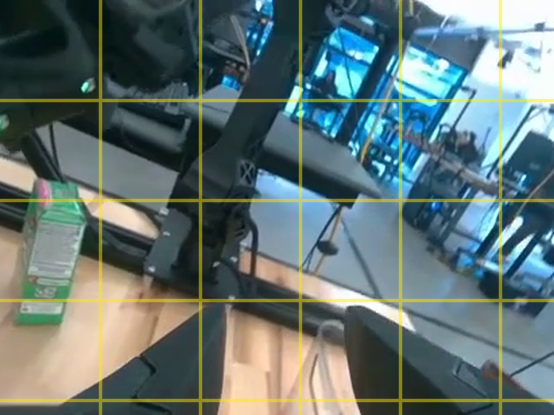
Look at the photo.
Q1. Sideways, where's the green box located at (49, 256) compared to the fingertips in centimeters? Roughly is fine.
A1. left 19 cm

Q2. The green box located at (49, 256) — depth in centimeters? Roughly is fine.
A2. 38 cm

